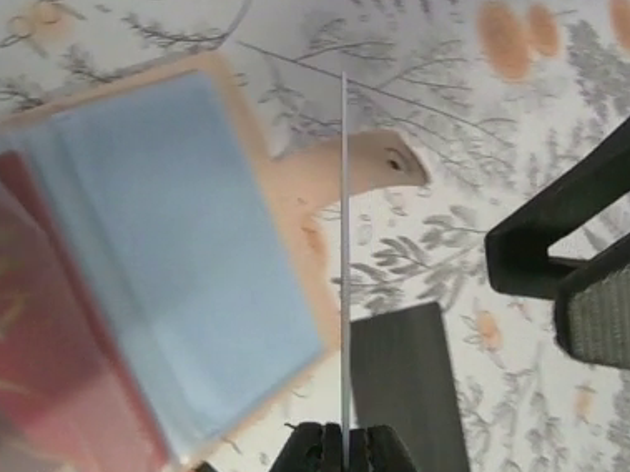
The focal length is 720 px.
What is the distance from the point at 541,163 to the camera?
34.6cm

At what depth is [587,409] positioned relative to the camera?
338 mm

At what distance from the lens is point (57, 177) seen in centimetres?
17.8

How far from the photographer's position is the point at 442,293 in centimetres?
28.2

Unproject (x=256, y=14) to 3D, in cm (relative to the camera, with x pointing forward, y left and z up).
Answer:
(24.1, 2.0, 7.5)

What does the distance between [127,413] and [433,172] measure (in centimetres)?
16.0

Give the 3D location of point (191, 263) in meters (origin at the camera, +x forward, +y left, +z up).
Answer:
(0.202, 0.034, -0.007)

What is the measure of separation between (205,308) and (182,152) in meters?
0.044

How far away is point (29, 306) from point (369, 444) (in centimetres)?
11.0

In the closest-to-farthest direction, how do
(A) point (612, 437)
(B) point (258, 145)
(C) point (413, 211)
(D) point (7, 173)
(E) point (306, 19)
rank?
1. (D) point (7, 173)
2. (B) point (258, 145)
3. (E) point (306, 19)
4. (C) point (413, 211)
5. (A) point (612, 437)

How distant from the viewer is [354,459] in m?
0.084

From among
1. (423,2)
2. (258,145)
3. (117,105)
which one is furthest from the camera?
(423,2)

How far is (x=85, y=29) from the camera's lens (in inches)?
7.86

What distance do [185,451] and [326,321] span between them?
0.068 m

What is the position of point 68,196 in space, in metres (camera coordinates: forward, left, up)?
(0.179, 0.061, 0.010)

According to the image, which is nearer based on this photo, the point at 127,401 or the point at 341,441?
the point at 341,441

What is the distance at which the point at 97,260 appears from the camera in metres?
0.182

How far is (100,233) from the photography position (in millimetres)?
184

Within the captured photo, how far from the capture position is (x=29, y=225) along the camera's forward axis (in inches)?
6.74

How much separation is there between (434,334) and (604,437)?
130 mm

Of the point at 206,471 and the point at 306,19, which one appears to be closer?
the point at 206,471

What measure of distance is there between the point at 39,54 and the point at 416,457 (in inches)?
7.12
